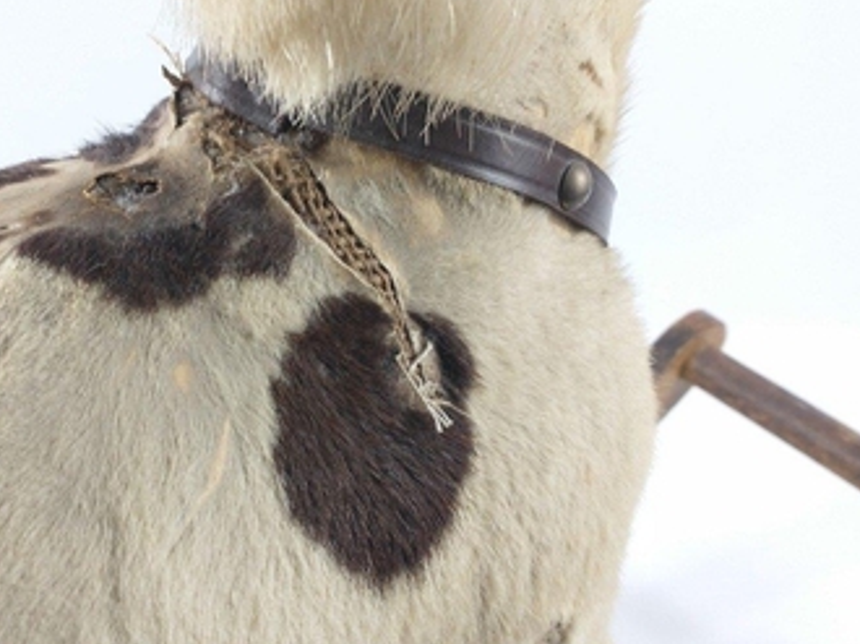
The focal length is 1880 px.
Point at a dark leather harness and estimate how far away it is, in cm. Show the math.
Location: (436, 142)
Edge pixels: (191, 74), (613, 194)
Size in pixels = √((613 - 191)² + (194 - 74)²) = 439 px
Real size ≈ 15.0 cm
Distance from the camera = focal length × real size / size in pixels = 1880 × 15.0 / 439 = 64.2 cm
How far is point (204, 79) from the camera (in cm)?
65.0
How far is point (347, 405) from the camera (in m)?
0.607
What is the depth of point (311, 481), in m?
0.591
